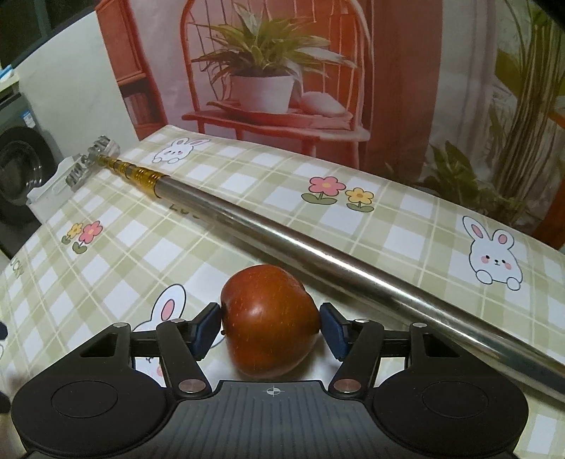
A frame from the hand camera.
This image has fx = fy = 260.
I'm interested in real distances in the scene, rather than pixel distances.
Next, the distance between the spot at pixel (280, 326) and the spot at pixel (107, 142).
Approximately 0.587m
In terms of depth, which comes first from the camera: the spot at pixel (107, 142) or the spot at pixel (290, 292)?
The spot at pixel (290, 292)
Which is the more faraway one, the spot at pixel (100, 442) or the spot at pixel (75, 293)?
The spot at pixel (75, 293)
